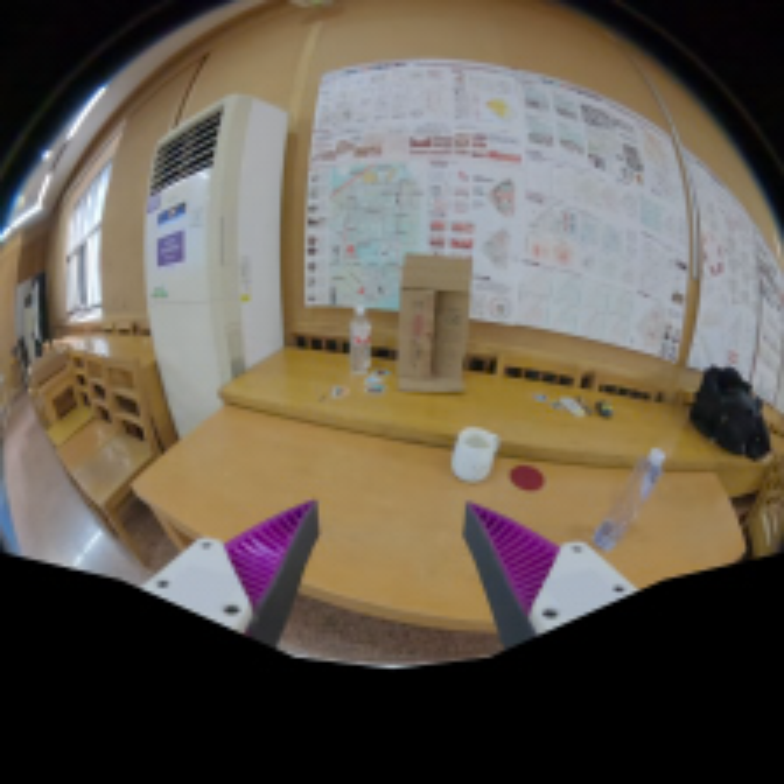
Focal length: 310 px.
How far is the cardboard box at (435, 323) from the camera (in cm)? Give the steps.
Actual span ≈ 21.6 cm
Endpoints: (400, 323), (467, 323)
Span in the image = 467 - 400 = 67 px
Depth = focal length × actual span / span in the image = 310 × 21.6 / 67 = 99.9 cm
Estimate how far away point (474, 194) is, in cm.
89.0
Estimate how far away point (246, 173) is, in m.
0.744
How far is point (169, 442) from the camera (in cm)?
119.7
